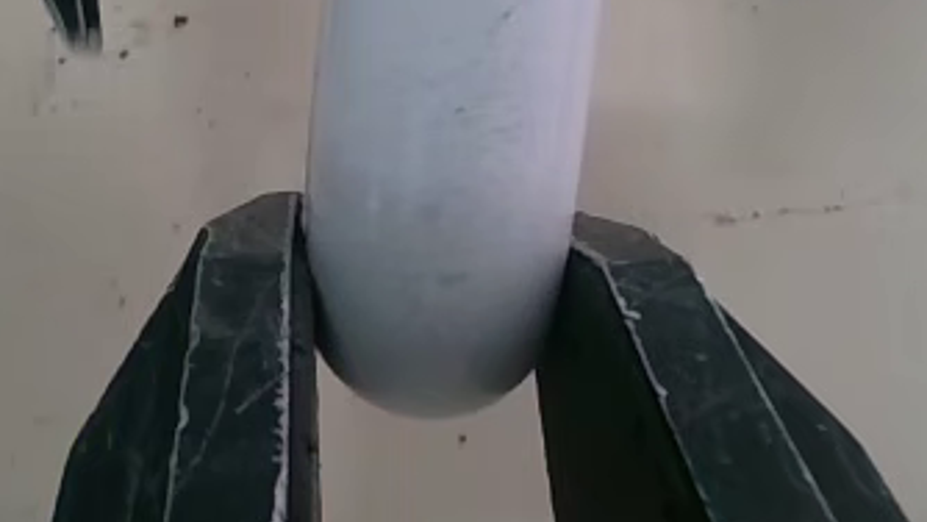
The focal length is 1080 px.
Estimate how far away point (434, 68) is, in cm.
7.8
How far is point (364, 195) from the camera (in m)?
0.080
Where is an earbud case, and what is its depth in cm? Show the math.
Location: (456, 59)
Edge pixels: (314, 66), (586, 103)
Size in pixels = sqrt((586 - 314)^2 + (103 - 66)^2) = 275 px
True size ≈ 2.1 cm
Distance from the camera = focal length * true size / size in pixels = 1080 * 2.1 / 275 = 8.2 cm
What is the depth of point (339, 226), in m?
0.082
